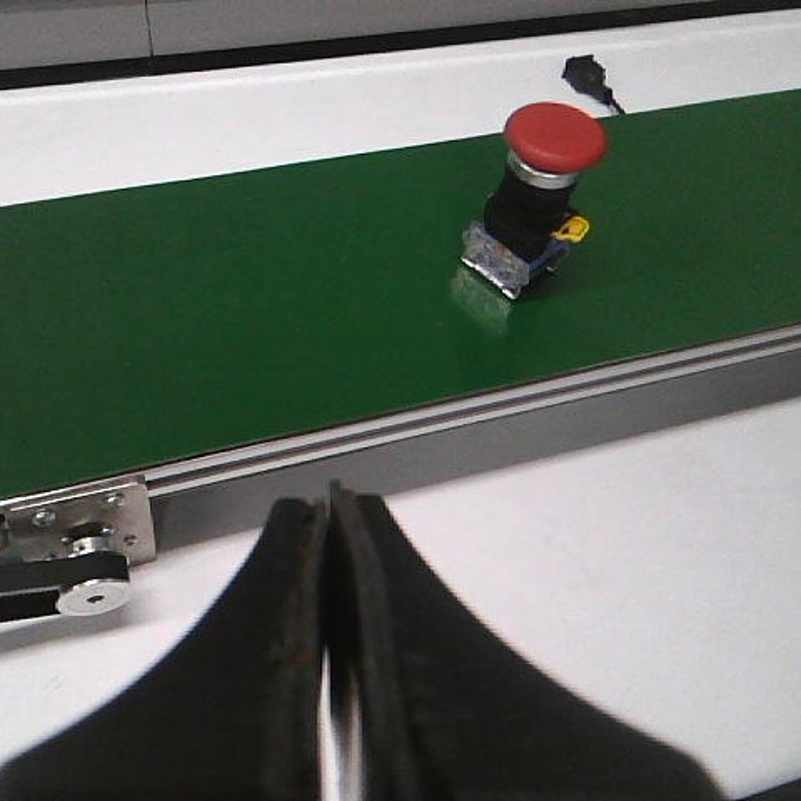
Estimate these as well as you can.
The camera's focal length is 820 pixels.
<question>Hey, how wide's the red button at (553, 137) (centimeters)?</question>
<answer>Approximately 3.5 centimeters.</answer>
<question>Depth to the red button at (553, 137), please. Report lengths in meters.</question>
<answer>Estimated at 0.294 meters.</answer>
